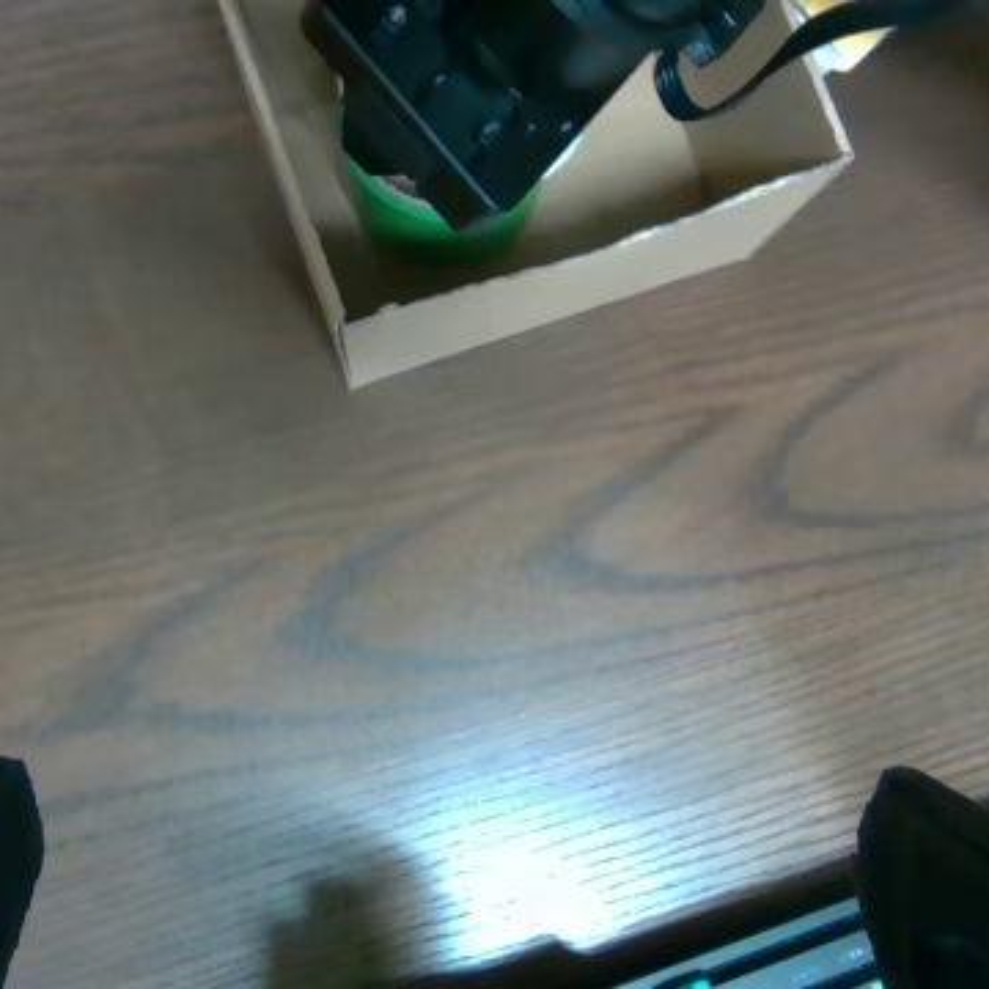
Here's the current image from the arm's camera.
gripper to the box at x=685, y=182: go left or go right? Right.
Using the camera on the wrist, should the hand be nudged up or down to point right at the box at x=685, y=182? Up.
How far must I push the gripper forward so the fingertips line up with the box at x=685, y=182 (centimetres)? 36.3cm.
